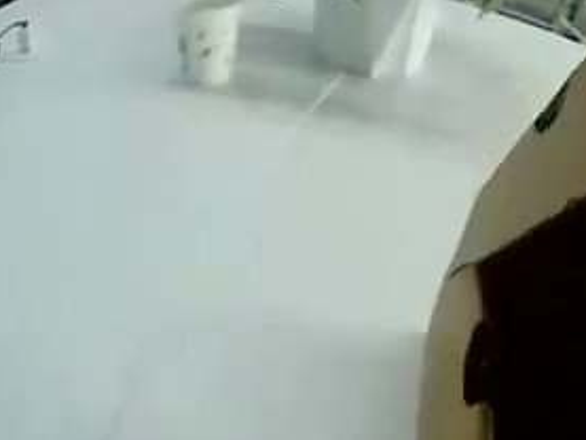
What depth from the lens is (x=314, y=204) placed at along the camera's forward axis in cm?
30.4

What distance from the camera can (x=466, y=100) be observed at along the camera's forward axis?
453 mm

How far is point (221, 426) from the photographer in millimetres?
187

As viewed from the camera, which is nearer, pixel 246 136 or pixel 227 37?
pixel 246 136

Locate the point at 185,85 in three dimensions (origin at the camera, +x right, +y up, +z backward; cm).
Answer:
(-12.1, 14.1, -45.2)

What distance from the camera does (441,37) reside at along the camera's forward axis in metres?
0.637

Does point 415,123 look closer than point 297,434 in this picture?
No

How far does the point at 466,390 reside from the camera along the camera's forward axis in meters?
0.115

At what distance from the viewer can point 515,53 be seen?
63.1cm

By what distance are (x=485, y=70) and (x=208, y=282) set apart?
47.1cm

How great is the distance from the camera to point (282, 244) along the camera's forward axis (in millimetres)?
275

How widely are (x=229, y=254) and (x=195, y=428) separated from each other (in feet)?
0.353

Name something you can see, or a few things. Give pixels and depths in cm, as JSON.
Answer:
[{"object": "white tabletop", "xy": [72, 312], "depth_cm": 23.8}, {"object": "paper cup", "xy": [210, 37], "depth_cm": 41.0}]

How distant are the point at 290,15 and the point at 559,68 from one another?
436 mm

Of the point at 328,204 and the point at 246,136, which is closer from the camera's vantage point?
the point at 328,204

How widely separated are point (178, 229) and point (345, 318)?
12.5 cm

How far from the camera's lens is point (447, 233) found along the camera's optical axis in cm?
28.5

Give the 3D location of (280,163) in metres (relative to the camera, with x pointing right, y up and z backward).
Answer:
(-0.011, 0.042, -0.340)
